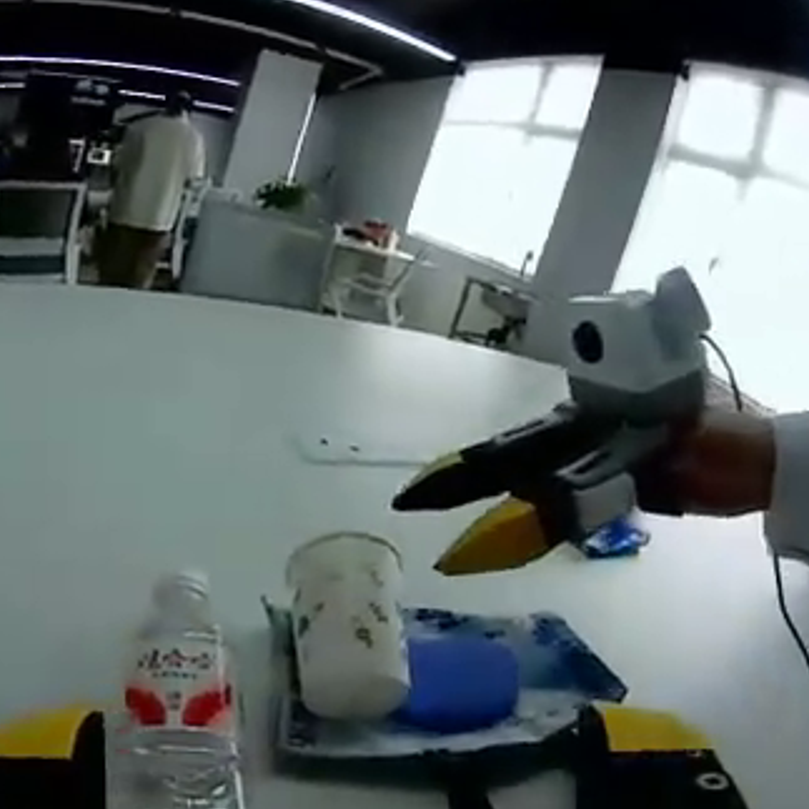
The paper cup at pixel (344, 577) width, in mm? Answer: About 51 millimeters across.
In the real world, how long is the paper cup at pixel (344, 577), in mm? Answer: Roughly 94 millimeters at its longest.
